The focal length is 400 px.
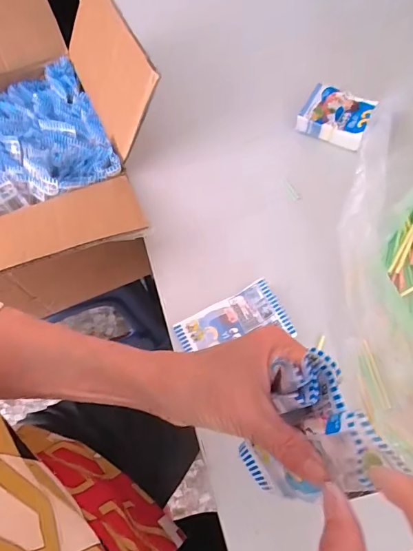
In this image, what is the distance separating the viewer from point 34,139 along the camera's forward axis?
21.20 inches

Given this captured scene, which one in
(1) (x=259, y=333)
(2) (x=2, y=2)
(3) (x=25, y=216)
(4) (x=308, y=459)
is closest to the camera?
(4) (x=308, y=459)

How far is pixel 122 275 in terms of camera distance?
662 millimetres

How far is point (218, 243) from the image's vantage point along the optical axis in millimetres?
456

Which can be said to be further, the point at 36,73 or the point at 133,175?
the point at 36,73

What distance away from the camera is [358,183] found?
37.8cm

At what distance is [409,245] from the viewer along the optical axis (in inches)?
16.56

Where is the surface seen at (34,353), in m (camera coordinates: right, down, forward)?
(-0.118, 0.054, 0.274)

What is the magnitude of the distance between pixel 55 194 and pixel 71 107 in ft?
0.599

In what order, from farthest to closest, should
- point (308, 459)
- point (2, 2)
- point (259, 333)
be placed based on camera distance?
point (2, 2) → point (259, 333) → point (308, 459)

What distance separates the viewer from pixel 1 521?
0.664 ft

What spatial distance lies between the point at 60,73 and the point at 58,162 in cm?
19.3

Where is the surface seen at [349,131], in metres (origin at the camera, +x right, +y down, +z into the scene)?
(0.176, -0.177, 0.493)

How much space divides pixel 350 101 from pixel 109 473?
532 mm

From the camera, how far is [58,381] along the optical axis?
271mm

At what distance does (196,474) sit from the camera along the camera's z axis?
0.959 metres

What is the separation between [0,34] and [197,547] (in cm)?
75.4

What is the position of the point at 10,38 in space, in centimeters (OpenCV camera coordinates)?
(-29.2, -35.3, 59.5)

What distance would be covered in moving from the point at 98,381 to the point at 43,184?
307 mm

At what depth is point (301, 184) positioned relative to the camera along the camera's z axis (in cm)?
47.2

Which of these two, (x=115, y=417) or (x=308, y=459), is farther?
(x=115, y=417)

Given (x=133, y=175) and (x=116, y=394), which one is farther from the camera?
(x=133, y=175)

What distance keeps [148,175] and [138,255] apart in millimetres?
148
